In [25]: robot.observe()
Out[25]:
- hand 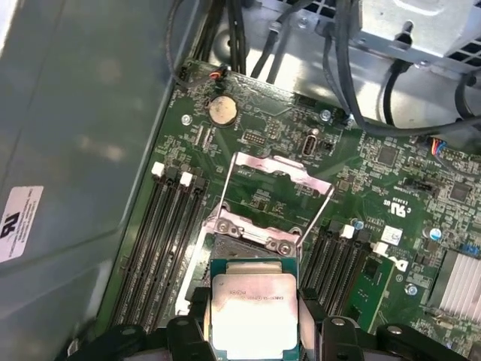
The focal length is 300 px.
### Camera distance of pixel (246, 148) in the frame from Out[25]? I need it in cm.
21.7

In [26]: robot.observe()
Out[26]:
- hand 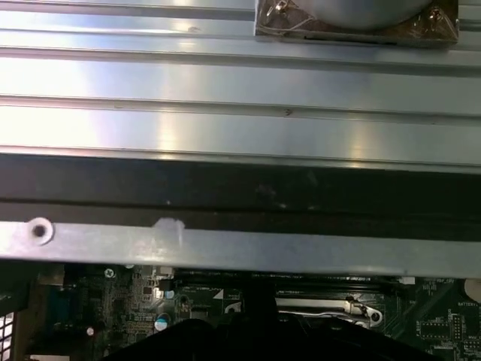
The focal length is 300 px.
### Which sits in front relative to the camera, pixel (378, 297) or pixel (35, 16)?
pixel (378, 297)

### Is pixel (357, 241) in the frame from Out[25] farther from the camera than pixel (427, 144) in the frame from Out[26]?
no

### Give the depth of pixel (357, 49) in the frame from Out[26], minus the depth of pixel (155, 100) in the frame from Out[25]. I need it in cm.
3.6

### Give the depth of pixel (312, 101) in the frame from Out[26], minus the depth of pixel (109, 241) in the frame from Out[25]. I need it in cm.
3.1

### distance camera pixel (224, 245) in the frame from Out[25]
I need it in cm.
21.3

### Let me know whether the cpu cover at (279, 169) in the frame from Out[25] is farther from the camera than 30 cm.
no

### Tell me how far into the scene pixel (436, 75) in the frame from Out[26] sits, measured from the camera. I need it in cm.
23.7

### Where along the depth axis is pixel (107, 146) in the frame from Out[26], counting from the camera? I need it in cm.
23.3

